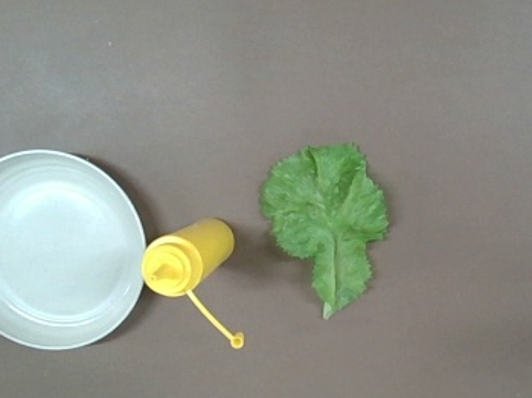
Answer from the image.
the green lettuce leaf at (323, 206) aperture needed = 106 mm
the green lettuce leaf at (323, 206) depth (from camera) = 566 mm
